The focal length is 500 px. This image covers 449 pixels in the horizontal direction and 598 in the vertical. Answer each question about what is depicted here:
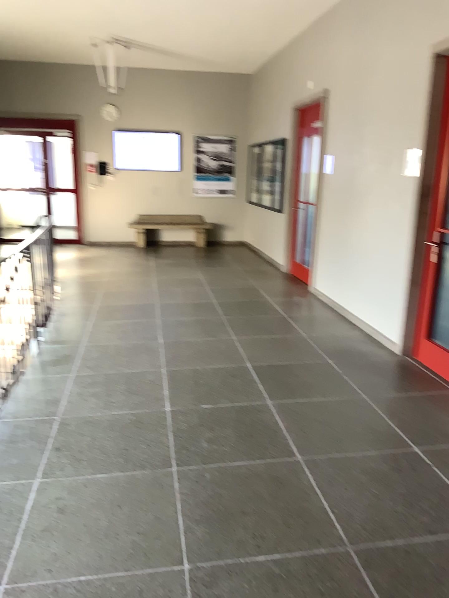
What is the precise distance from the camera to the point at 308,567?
6.51 feet

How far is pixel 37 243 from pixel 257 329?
2.18m

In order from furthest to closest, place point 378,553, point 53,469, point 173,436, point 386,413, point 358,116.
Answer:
1. point 358,116
2. point 386,413
3. point 173,436
4. point 53,469
5. point 378,553

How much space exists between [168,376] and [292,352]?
3.80 ft

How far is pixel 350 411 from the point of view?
129 inches

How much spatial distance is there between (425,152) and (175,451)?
2.91 metres

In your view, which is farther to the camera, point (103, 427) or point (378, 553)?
point (103, 427)

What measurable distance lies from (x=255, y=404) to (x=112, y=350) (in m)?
1.51

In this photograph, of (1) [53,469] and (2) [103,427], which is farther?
(2) [103,427]

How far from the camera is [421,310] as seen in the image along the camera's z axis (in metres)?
4.07

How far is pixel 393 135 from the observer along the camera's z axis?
438cm

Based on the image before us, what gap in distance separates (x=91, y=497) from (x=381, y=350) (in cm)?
290

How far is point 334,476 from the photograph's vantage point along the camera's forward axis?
8.45 feet

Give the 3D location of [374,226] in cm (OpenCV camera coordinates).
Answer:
(140, -67, 471)

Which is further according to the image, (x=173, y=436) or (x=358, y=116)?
(x=358, y=116)

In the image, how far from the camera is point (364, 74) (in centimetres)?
482

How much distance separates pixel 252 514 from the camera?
228cm

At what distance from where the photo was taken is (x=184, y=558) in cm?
201

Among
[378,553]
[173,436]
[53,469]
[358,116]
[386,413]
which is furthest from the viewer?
[358,116]

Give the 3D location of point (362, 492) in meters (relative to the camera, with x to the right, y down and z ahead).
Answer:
(0.67, 0.96, 2.45)

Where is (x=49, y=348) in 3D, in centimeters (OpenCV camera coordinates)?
(-152, 44, 430)

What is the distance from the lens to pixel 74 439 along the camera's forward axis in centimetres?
289

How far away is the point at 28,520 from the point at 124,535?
45 cm
